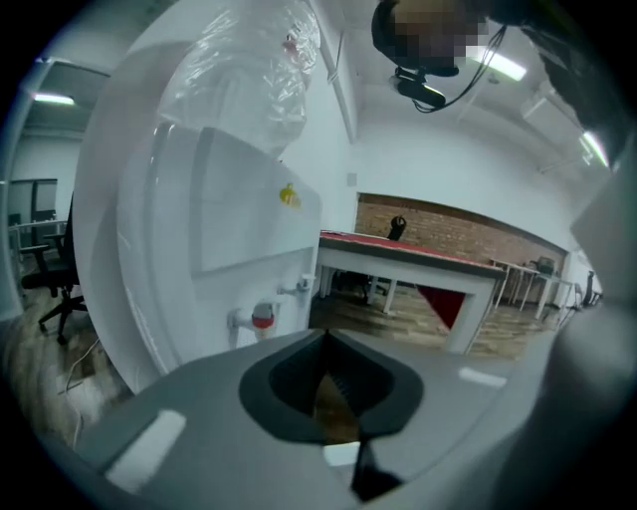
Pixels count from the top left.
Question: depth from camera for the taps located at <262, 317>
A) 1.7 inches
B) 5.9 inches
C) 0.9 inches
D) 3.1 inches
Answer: B) 5.9 inches

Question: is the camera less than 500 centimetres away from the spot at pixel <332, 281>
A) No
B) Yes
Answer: B) Yes

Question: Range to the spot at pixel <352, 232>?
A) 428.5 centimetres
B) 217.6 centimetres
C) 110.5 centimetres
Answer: B) 217.6 centimetres

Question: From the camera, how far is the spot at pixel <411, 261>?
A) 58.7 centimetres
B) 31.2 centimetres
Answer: B) 31.2 centimetres

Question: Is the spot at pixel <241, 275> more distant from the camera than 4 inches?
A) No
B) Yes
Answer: B) Yes

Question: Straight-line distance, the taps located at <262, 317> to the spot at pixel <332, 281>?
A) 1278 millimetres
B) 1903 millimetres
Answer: B) 1903 millimetres

